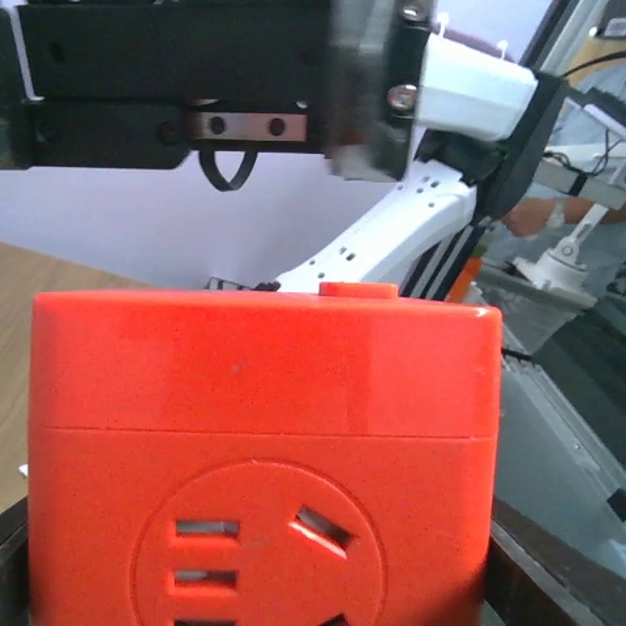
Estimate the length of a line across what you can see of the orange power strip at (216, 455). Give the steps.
Actual span ~ 5.7 cm
Endpoints: (30, 455), (494, 455)
Span in the image = 494 - 30 = 464 px
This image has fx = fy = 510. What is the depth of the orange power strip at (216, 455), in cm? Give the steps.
Distance = focal length * actual span / span in the image = 510 * 5.7 / 464 = 6.3 cm
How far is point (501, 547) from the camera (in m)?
0.065
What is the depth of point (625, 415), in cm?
266.3
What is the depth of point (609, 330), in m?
3.784
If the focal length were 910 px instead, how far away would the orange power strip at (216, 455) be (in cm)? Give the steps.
Distance = focal length * actual span / span in the image = 910 * 5.7 / 464 = 11.2 cm
